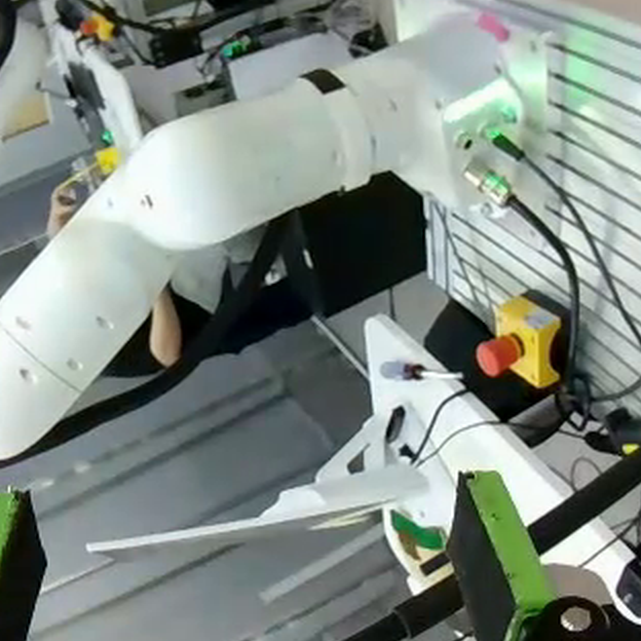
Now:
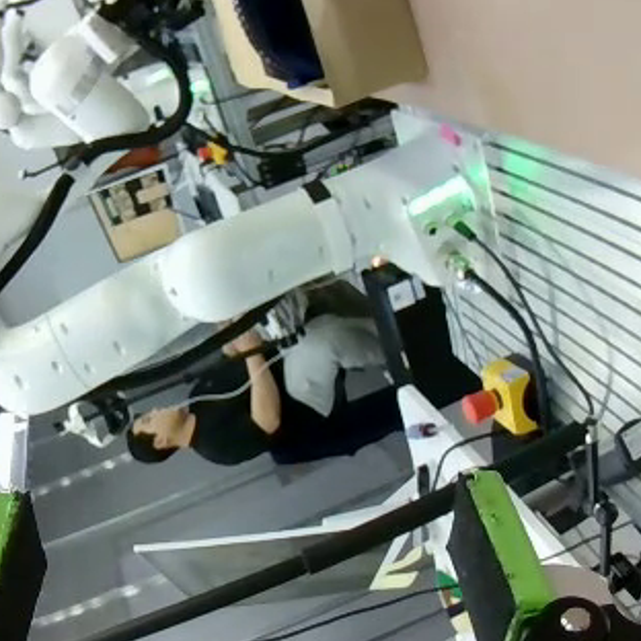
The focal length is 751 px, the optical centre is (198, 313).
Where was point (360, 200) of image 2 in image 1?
[385, 100]
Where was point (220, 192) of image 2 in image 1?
[102, 71]
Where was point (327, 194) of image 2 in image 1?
[340, 88]
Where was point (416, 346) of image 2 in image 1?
[320, 243]
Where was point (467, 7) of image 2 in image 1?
out of view
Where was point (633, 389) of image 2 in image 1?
out of view
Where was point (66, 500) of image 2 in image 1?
out of view
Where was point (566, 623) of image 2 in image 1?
on the gripper
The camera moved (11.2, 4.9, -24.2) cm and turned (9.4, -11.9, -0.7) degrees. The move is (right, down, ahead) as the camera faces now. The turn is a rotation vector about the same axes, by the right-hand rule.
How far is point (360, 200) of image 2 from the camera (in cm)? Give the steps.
In image 1: (385, 100)
Lens distortion: too large to triangulate
Estimated depth ≈ 86.9 cm
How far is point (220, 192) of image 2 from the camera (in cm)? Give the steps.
In image 1: (102, 71)
Lens distortion: too large to triangulate
Estimated depth ≈ 260.0 cm
